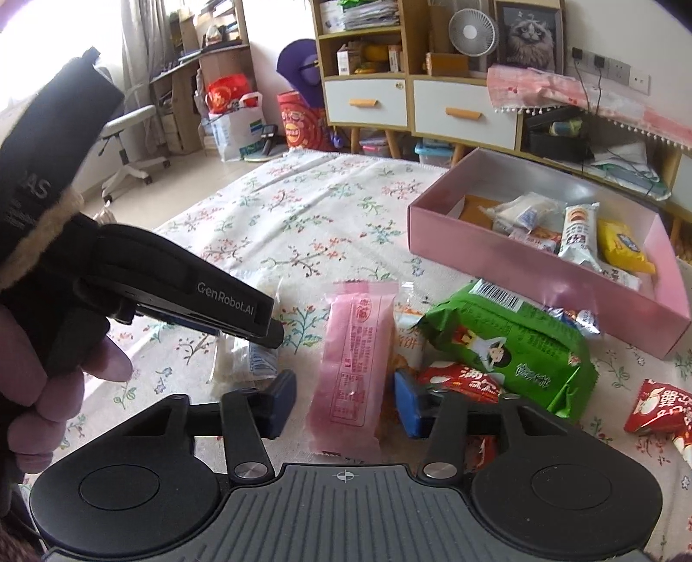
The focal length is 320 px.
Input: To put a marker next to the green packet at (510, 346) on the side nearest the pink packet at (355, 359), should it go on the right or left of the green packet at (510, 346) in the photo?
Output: Left.
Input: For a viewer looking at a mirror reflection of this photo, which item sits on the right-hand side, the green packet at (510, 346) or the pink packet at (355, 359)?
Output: The pink packet.
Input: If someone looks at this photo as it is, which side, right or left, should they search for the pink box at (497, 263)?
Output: Right.
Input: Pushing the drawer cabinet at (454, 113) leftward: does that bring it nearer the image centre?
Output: Yes.
